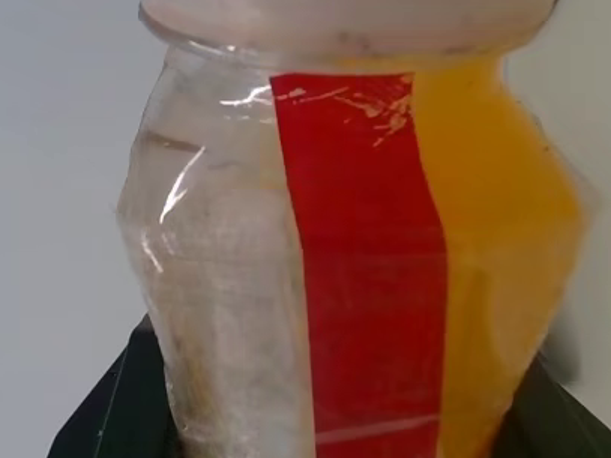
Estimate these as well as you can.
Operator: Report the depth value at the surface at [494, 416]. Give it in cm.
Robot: 6.6cm
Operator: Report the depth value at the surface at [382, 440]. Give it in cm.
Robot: 6.1cm
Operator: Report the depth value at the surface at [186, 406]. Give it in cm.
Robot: 6.5cm
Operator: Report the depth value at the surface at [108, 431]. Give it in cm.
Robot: 6.2cm
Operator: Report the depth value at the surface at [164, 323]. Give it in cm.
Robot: 6.4cm
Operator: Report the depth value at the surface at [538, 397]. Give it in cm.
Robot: 6.8cm
